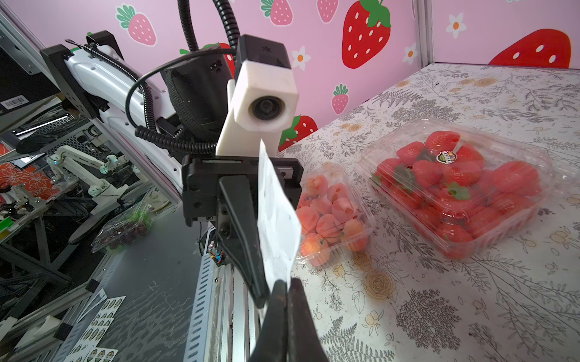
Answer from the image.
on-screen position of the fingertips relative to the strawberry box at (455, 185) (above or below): Below.
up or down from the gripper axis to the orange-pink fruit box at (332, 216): Down.
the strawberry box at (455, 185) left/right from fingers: Right by 21.7 centimetres.
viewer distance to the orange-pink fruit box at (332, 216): 31.9 centimetres.
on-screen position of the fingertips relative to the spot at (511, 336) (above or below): Above.
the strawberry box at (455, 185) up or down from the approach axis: Down.
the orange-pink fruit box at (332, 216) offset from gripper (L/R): Right by 7.0 centimetres.
